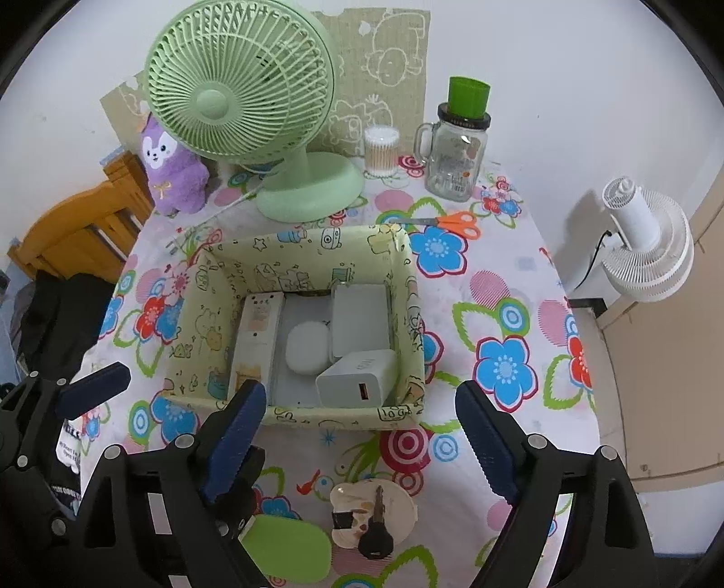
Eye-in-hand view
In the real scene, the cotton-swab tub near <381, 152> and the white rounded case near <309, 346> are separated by 31.6 cm, point to point.
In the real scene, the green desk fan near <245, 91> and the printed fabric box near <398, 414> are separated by 28.4 cm, point to point.
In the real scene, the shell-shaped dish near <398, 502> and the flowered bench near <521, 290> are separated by 28.4 cm, point to point.
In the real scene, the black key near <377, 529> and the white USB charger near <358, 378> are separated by 15.3 cm, point to point.
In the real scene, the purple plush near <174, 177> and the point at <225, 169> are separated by 13.1 cm, point to point.
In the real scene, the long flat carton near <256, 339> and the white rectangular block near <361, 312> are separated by 11.0 cm, point to point.
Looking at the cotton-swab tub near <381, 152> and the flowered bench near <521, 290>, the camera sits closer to the flowered bench.
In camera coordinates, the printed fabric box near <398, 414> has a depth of 16.2 cm.
